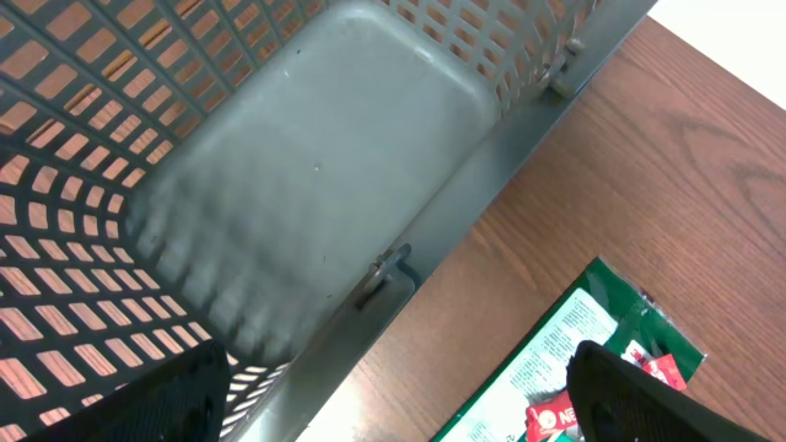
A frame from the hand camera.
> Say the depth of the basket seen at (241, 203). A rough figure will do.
0.41m
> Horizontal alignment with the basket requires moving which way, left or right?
Left
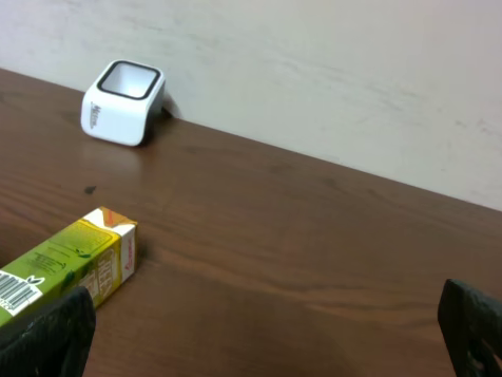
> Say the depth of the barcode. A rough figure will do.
0.19m
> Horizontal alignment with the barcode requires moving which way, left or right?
Left
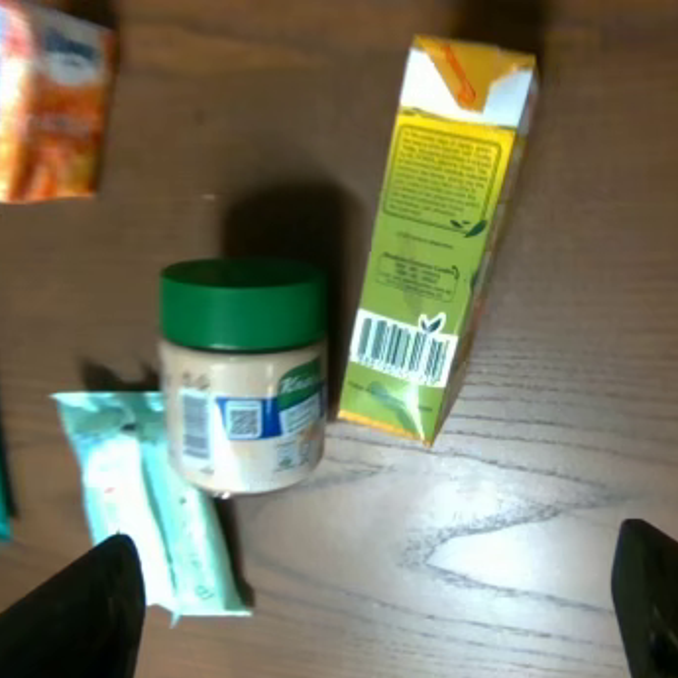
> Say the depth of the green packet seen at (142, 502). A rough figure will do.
0.31m
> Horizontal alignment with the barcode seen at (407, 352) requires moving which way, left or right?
Right
